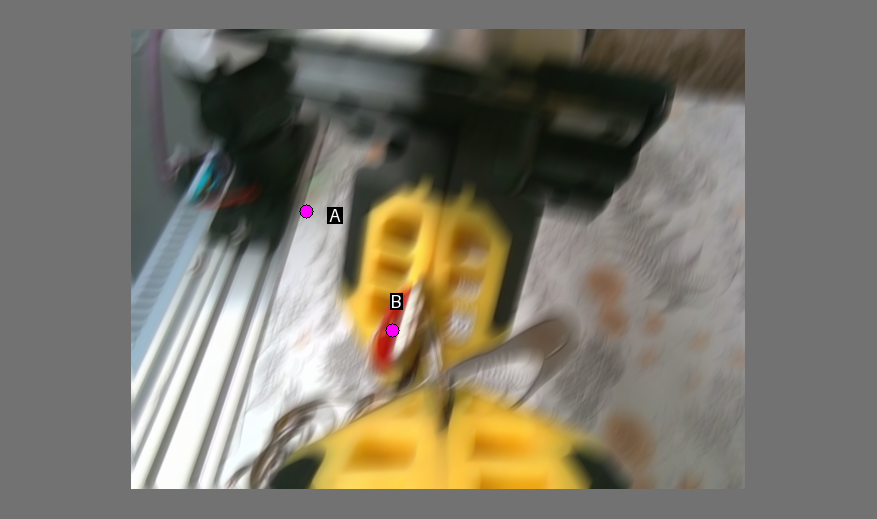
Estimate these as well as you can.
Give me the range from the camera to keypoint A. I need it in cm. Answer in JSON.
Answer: {"value_cm": 42.7}
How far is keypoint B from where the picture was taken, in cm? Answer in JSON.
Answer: {"value_cm": 9.9}
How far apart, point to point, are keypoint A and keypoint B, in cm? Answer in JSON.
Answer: {"value_cm": 36.0}
